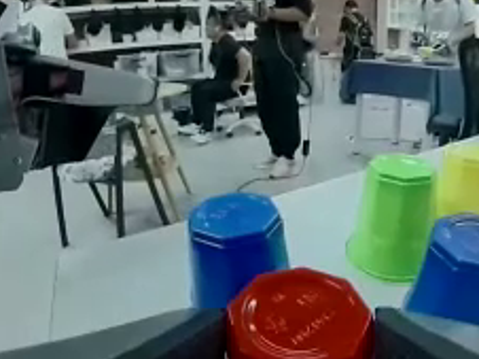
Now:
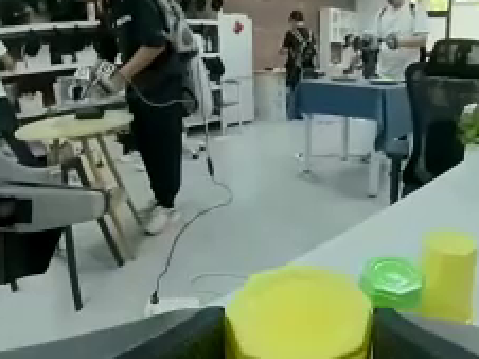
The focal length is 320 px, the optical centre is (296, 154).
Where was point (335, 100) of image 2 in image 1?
[389, 80]
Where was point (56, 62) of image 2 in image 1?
[116, 41]
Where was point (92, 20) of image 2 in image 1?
[151, 1]
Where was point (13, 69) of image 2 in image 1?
[76, 47]
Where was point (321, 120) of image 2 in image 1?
[373, 102]
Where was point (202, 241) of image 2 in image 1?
hidden
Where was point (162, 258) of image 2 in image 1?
hidden
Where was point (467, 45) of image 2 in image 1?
out of view
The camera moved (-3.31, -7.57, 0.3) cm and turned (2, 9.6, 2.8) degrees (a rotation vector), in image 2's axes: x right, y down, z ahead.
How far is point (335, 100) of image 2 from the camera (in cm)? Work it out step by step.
Same point in image 1: (389, 80)
Lens distortion: small
Corrected for the turn = (389, 80) rotated by (-2, -9.6, -2.8) degrees = (329, 91)
Shift in y = 91 - 100 = -9 px, too small to triangulate
Depth by eye ~ 224.4 cm
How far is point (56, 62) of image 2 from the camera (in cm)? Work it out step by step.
Same point in image 1: (116, 41)
Lens distortion: too large to triangulate
Depth by eye ~ 274.7 cm
